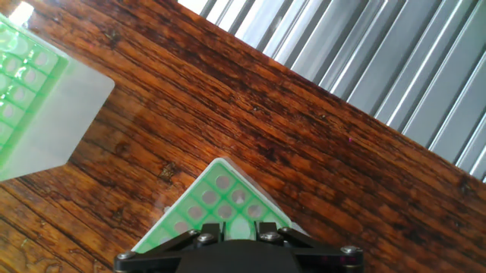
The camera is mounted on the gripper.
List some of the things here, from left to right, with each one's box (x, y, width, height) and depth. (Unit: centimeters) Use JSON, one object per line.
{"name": "green pipette tip box", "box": [0, 16, 68, 151], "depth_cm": 28.0}
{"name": "green pipette tip box", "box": [132, 158, 160, 95], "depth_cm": 28.5}
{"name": "corrugated metal panel", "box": [181, 0, 305, 180], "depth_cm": 43.0}

